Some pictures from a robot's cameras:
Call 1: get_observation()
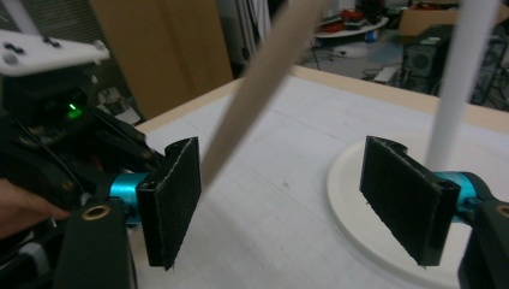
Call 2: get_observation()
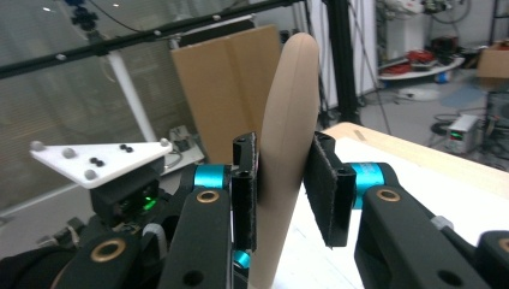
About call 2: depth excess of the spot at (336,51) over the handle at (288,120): 1.24m
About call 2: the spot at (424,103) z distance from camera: 2.16m
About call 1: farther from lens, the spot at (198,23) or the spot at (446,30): the spot at (198,23)
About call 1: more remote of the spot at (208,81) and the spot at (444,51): the spot at (208,81)
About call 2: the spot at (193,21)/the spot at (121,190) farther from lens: the spot at (193,21)
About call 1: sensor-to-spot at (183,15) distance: 1.73m
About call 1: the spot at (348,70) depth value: 2.18m
